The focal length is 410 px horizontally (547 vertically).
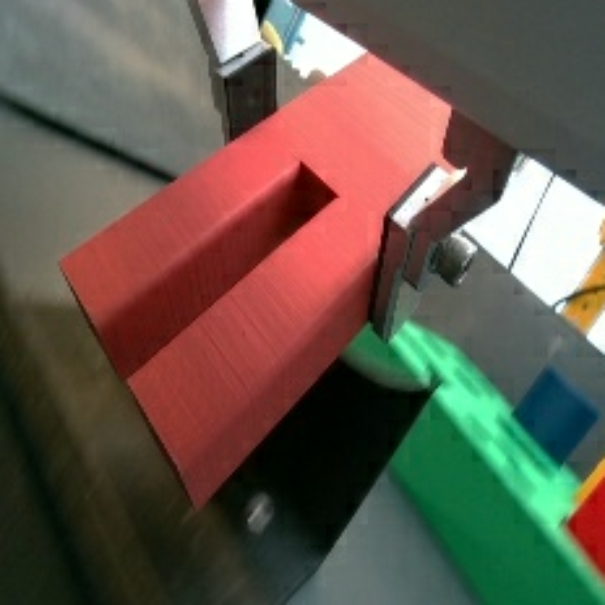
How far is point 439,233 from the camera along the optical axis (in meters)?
0.109

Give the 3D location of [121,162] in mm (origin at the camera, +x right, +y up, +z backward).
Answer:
(-151, 87, -338)

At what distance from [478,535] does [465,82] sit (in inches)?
8.51

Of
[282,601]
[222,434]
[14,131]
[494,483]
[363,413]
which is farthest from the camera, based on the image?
[14,131]

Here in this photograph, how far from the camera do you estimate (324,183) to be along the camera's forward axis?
5.30 inches

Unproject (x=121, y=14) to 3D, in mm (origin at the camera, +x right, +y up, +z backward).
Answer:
(-156, 187, -351)

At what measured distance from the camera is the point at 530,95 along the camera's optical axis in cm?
6.3

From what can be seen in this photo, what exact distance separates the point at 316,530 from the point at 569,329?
473 mm

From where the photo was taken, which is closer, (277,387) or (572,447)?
(277,387)

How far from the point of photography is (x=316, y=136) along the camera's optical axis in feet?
0.477

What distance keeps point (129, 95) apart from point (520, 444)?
38.9 cm

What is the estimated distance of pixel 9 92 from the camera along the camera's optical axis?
26.3cm

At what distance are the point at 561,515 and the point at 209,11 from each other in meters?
0.280

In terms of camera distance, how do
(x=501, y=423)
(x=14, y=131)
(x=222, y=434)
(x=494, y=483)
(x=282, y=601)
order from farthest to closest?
(x=501, y=423), (x=14, y=131), (x=494, y=483), (x=282, y=601), (x=222, y=434)

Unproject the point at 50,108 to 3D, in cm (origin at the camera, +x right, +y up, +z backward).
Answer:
(-17.8, 10.3, -28.6)

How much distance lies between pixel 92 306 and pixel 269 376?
2.05 inches

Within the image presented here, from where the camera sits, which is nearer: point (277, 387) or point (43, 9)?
point (277, 387)

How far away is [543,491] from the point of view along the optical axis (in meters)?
0.263

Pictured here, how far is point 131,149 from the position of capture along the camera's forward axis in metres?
0.343

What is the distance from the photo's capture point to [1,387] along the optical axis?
0.125m

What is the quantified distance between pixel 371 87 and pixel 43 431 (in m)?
0.146

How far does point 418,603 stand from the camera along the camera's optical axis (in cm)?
18.9

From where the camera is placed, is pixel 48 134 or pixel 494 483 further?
pixel 48 134
